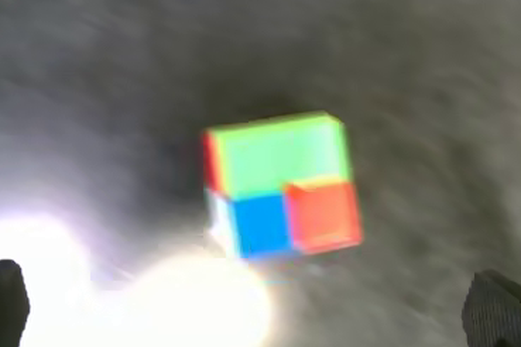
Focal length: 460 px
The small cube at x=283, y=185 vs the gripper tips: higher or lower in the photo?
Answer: higher
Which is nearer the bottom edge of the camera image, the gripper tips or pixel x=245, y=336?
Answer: pixel x=245, y=336
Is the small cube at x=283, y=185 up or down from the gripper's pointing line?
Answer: down
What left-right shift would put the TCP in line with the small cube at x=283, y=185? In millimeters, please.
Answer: 13 mm right
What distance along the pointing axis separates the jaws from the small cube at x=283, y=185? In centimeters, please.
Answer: 8.5 cm
